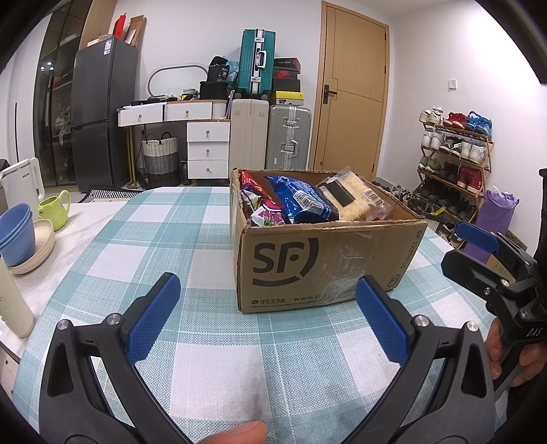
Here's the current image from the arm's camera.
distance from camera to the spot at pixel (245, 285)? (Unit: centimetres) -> 20.7 cm
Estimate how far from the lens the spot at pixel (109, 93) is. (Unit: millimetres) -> 1513 mm
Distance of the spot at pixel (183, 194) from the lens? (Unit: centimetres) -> 54.5 cm
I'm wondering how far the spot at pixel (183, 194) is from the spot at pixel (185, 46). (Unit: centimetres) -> 236.7 cm
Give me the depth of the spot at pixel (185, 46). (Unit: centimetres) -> 174.5 cm
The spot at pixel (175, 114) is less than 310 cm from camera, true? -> yep
